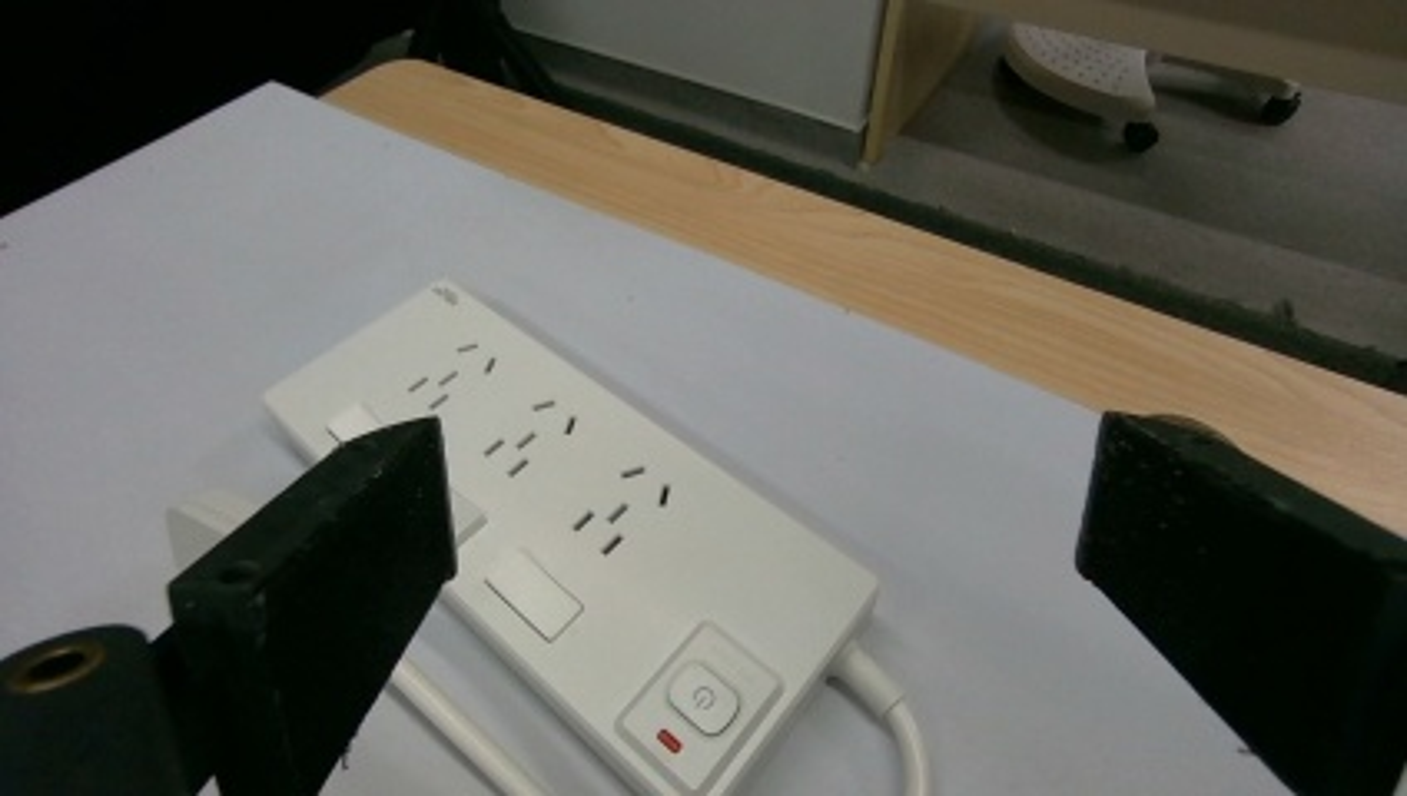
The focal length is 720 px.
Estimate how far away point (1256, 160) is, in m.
1.451
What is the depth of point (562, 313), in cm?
32.1
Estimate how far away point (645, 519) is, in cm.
22.6
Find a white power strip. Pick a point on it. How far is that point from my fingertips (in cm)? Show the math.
Where the fingertips would meet: pixel (759, 439), depth ≈ 11.2 cm
White power strip: pixel (665, 605), depth ≈ 20.8 cm
Forward = object depth - fingertip depth = 20.8 - 11.2 = 9.6 cm
Right of the fingertips ≈ -1.9 cm
Down from the fingertips ≈ 5.3 cm
Total distance = √(forward² + right² + down²) = √(9.6² + (-1.9)² + 5.3²) = 11.1 cm
